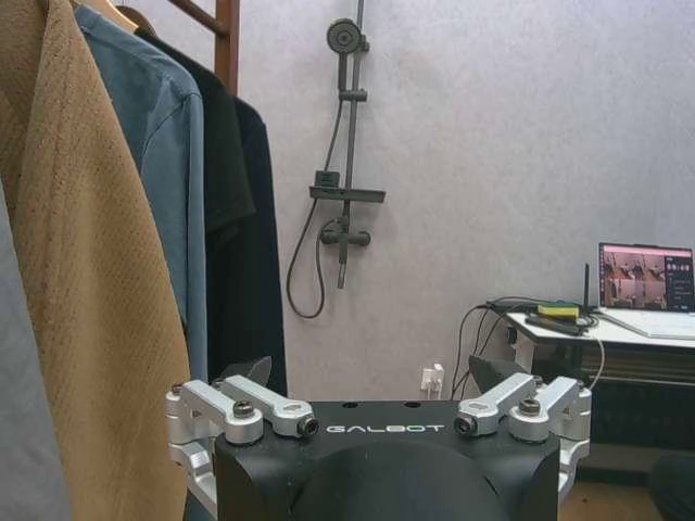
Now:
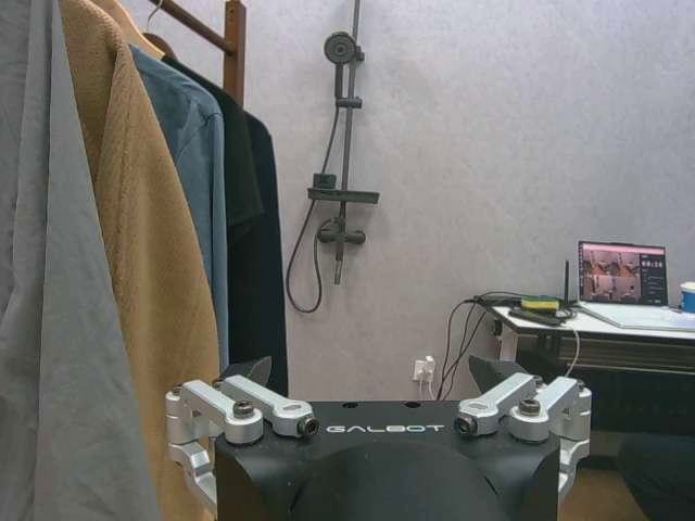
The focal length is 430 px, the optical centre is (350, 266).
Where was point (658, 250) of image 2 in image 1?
[684, 252]
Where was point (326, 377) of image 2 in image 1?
[329, 386]
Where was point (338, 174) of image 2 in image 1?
[341, 171]
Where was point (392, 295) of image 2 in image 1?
[399, 300]
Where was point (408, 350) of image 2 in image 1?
[417, 358]
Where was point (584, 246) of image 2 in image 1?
[605, 248]
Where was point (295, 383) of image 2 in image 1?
[295, 388]
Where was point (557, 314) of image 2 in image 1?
[577, 321]
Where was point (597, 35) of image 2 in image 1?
[619, 22]
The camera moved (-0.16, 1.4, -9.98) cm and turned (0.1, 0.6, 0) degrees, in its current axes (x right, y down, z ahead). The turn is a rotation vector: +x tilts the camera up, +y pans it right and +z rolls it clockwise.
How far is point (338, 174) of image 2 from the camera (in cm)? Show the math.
Match in image 1: (341, 171)
Lens distortion: small
With the camera's turn undone = (341, 171) rotated by (-0.1, -0.6, 0) degrees = (336, 172)
Disparity in x = 336 - 338 = -2 px, too small to triangulate
Estimated depth ≈ 177.6 cm
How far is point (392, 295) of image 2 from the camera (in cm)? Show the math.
Match in image 1: (399, 300)
Lens distortion: small
With the camera's turn undone = (399, 300) rotated by (-0.1, -0.6, 0) degrees = (394, 301)
Disparity in y = 301 - 295 = 6 px, too small to triangulate
Estimated depth ≈ 183.2 cm
